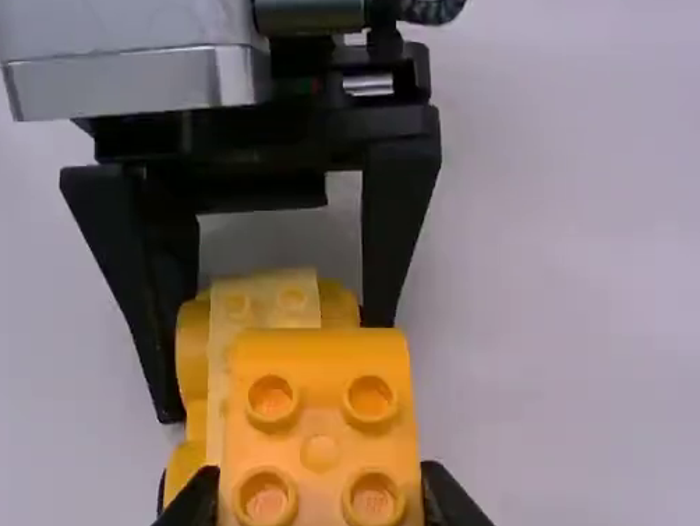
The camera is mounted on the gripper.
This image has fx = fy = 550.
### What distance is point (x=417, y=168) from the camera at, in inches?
Depth: 5.7 inches.

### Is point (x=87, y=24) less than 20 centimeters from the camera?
Yes.

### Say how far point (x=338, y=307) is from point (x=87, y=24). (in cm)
Somewhere around 9.4 centimeters.

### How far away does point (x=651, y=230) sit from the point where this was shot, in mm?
Estimated at 237 millimeters.

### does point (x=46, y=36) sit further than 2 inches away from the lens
Yes.

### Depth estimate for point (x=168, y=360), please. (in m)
0.161 meters or so.

